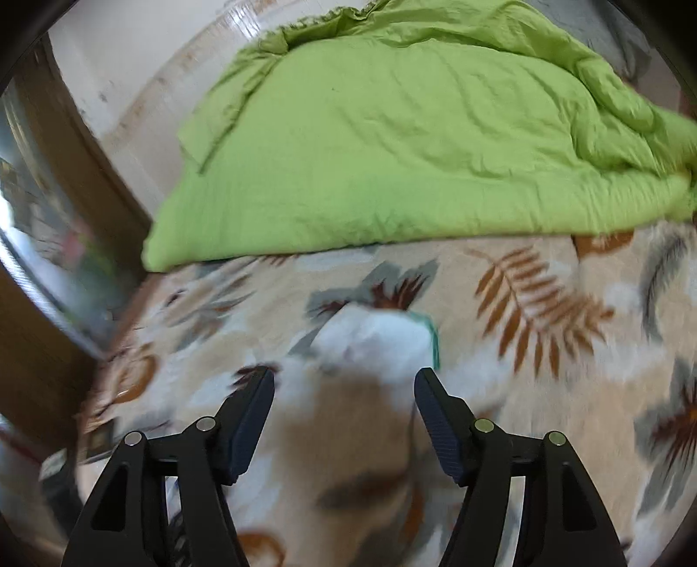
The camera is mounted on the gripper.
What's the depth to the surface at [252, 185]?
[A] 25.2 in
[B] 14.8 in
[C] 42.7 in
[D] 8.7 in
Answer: [B]
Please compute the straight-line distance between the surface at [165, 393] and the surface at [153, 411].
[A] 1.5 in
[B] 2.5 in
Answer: [A]
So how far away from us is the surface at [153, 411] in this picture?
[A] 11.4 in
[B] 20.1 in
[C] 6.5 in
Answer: [A]
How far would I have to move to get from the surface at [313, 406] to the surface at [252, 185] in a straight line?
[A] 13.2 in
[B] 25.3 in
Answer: [A]
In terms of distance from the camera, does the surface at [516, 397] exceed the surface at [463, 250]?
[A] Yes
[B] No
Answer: [B]
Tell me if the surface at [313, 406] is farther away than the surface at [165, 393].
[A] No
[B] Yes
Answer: [A]
